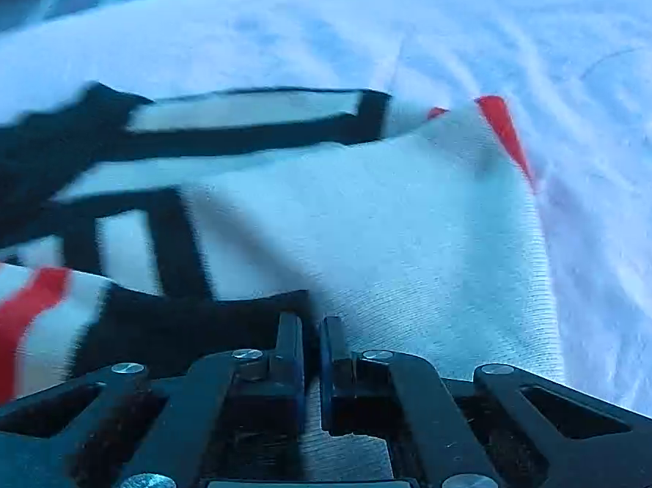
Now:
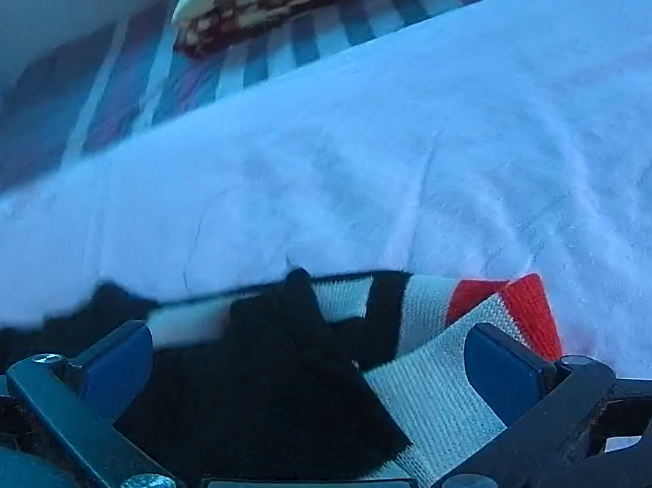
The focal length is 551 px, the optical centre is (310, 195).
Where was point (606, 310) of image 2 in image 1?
[554, 144]
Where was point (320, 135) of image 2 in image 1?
[309, 10]
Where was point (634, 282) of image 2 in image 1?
[577, 131]
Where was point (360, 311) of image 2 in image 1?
[348, 109]
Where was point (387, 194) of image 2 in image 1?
[369, 52]
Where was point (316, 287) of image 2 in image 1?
[307, 94]
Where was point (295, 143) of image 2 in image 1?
[286, 13]
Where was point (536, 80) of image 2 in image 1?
[500, 4]
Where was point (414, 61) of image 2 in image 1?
out of view
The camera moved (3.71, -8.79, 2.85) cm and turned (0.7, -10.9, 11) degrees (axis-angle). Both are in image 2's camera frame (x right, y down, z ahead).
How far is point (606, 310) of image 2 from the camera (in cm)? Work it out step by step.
Match in image 1: (554, 144)
Lens distortion: too large to triangulate
Depth by eye ≈ 18.0 cm
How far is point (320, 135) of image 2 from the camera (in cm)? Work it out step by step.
Match in image 1: (309, 10)
Lens distortion: too large to triangulate
Depth by eye ≈ 32.2 cm
